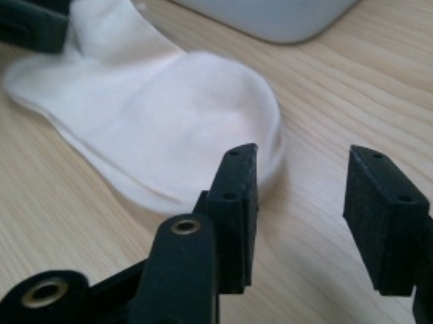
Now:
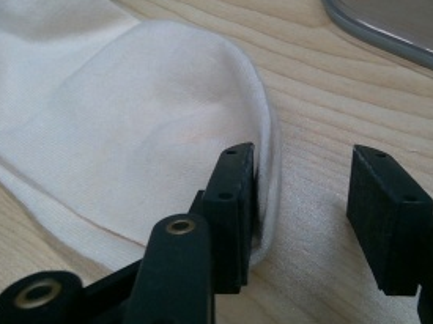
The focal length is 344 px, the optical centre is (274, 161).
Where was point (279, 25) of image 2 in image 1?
out of view
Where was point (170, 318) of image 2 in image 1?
on the gripper
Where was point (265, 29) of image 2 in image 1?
out of view
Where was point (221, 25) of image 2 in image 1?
[405, 107]
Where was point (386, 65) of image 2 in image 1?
out of view
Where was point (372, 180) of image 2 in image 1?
on the gripper
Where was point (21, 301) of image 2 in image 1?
on the gripper
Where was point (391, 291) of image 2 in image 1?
on the gripper
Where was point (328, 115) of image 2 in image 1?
out of view
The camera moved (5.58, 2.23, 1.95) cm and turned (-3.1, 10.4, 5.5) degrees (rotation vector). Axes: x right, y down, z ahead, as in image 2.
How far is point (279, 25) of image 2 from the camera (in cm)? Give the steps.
In image 1: out of view, so can't triangulate
Depth by eye ≈ 16.1 cm
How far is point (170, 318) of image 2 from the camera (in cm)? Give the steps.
In image 1: it moves with the camera, so can't triangulate
Depth by eye ≈ 4.5 cm
